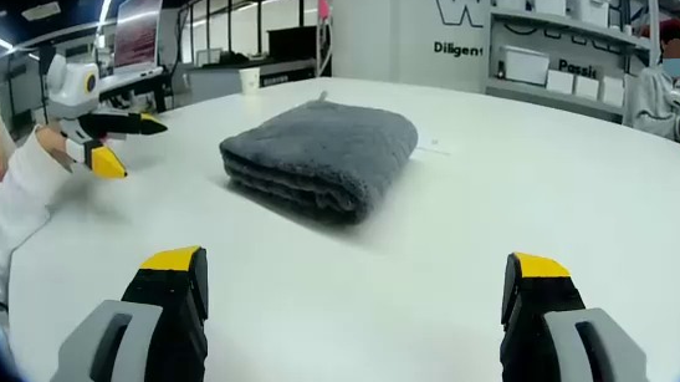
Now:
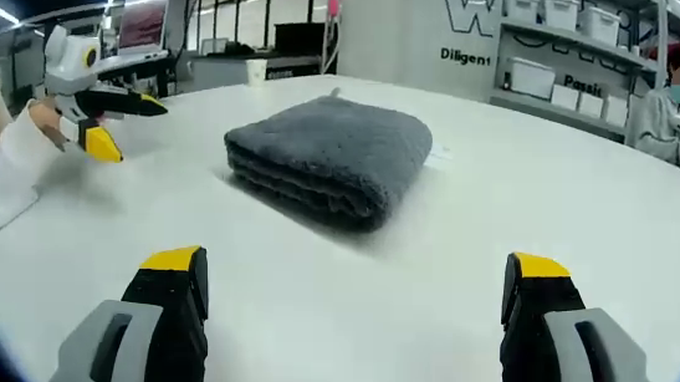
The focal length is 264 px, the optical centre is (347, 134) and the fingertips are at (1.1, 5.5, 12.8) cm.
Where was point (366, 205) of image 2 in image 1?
[348, 199]
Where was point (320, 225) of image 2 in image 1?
[311, 222]
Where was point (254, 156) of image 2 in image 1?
[247, 161]
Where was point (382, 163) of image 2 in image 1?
[360, 160]
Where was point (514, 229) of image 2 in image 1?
[507, 219]
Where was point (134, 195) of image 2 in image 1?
[139, 208]
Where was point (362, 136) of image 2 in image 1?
[343, 136]
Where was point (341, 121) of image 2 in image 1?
[326, 123]
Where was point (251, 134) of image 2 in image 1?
[244, 142]
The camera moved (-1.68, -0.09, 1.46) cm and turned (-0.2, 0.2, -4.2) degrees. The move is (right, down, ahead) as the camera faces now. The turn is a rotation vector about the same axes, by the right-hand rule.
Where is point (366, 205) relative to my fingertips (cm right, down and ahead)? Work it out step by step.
Match in image 1: (348, 199)
Lens distortion: small
Without the rotation = (348, 199) rotated by (0.2, -0.2, 4.2) degrees = (342, 198)
Shift in x = 342 - 366 = -24 px
Pixels from centre = 342 - 347 = -5 px
Depth = (focal length * move right - pixels from centre * move ahead) / shift = (264 * (-1.68) - (-5) * 1.46) / (-24) = (-443.52 - (-7.3)) / (-24) = -436.22 / (-24) = 18.2 cm
Right of the camera ≈ 1.3 cm
Down from the camera ≈ 5.1 cm
Offset = (right, down, depth) - fingertips = (1.3, 5.1, 18.2) - (1.1, 5.5, 12.8) = (0.2, -0.4, 5.4) cm
Would the fingertips close on that exact spot? no
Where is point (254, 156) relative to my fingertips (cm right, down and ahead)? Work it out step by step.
Match in image 1: (247, 161)
Lens distortion: too large to triangulate
Depth ≈ 23.4 cm
Right of the camera ≈ -8.7 cm
Down from the camera ≈ 2.0 cm
Offset = (right, down, depth) - fingertips = (-8.7, 2.0, 23.4) - (1.1, 5.5, 12.8) = (-9.8, -3.5, 10.6) cm
Would the fingertips close on that exact spot? no
